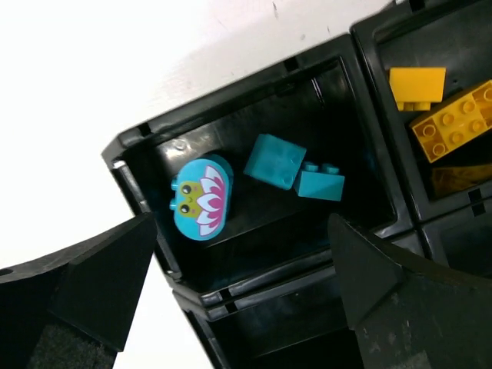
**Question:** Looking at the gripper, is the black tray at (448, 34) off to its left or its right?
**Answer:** Right

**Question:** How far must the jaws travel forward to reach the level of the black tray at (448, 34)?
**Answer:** 0.151 m

